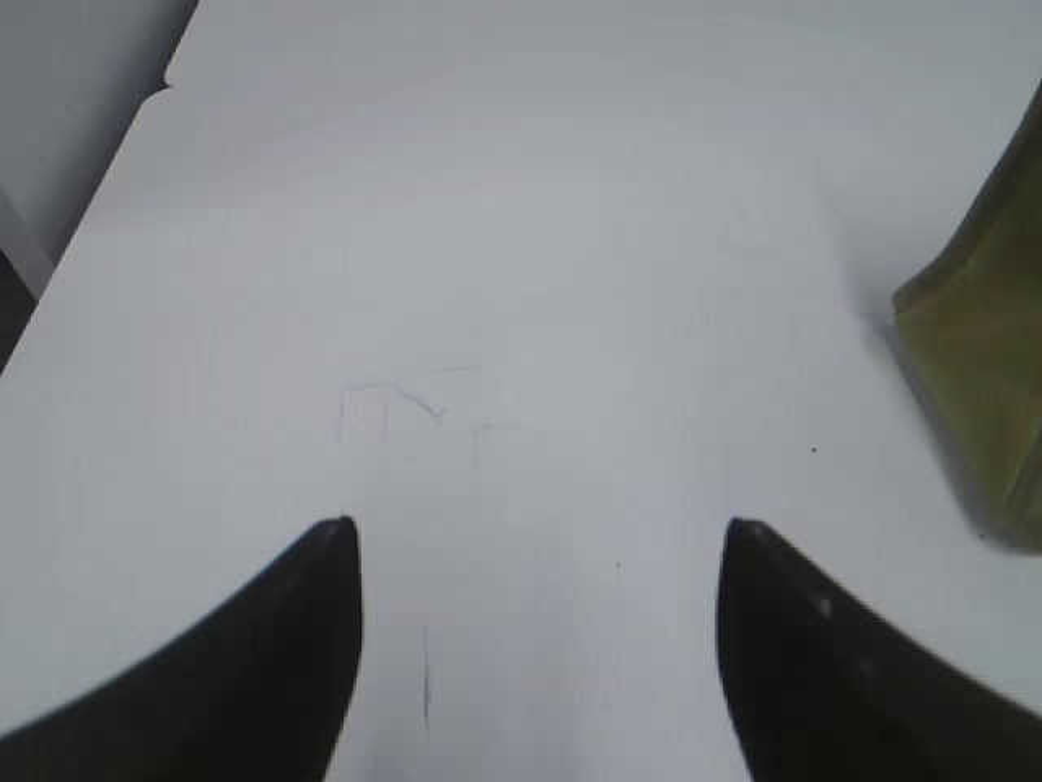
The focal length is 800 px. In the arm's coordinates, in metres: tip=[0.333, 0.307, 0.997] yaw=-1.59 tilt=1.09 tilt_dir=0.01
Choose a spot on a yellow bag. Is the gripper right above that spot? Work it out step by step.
Yellow bag: at (980, 383)
Where the gripper would land: below the picture
Offset right in the picture ≈ 0.206 m
Offset up in the picture ≈ 0.194 m
Picture right, in the arm's axes = (cos(yaw), sin(yaw)) = (cos(-1.59), sin(-1.59)) = (-0.019, -1.000)
Picture up, in the arm's axes = (-sin(yaw), cos(yaw)) = (1.000, -0.019)
Move = offset right × picture right + offset up × picture up = 0.206 × (-0.019, -1.000) + 0.194 × (1.000, -0.019) = (0.190, -0.210) m
Target = tip + move = (0.333, 0.307) + (0.190, -0.210) = (0.523, 0.097) m
Distance to move = √(0.190² + (-0.210)²) = 0.283 m
Lined up (within 0.02 m)? 0.283 ≥ 0.02, so no
